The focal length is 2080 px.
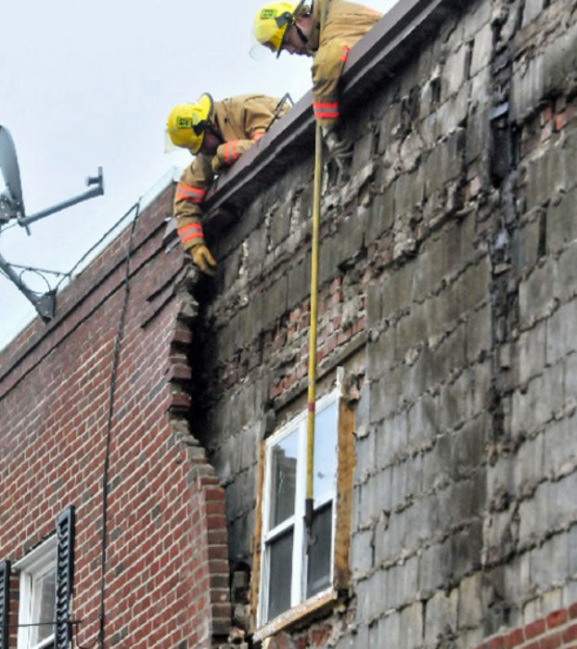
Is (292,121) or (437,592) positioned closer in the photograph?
(437,592)

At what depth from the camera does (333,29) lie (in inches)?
558

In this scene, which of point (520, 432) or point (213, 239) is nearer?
point (520, 432)

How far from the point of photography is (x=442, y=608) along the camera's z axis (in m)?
11.1

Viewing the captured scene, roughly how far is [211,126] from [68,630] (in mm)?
3981

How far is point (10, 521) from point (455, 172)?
22.9ft

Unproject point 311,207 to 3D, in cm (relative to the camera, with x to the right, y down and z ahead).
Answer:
(15, -79, 1404)

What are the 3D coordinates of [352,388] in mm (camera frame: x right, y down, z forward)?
(396, 396, 12773)

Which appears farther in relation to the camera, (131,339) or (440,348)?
(131,339)

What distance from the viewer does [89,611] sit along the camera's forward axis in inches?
615

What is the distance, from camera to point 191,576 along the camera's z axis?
13.8 m

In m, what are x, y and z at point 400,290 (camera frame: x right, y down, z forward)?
(0.67, -0.20, 12.43)

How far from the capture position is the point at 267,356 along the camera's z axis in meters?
14.2

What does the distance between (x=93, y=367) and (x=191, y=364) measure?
1.64m

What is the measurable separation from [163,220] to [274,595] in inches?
148

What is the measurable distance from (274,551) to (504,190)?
3.14m

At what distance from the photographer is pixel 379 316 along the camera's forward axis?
12.6 m

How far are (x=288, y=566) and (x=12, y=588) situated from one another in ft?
15.8

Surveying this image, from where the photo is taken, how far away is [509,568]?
10.6 m

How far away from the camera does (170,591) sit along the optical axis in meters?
14.2

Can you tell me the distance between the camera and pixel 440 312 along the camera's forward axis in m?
11.9
